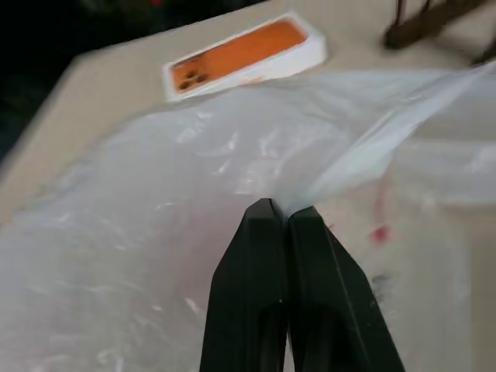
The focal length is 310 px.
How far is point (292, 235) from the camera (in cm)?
7.2
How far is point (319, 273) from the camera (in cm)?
6.2
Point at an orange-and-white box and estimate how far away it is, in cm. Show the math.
Location: (283, 46)
Edge pixels: (166, 95), (317, 32)
Size in the image = sqrt((317 - 166)^2 + (95 - 32)^2) = 164 px
Physical size ≈ 17.6 cm
Distance = focal length * physical size / size in the image = 310 * 17.6 / 164 = 33.3 cm
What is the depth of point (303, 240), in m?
0.07
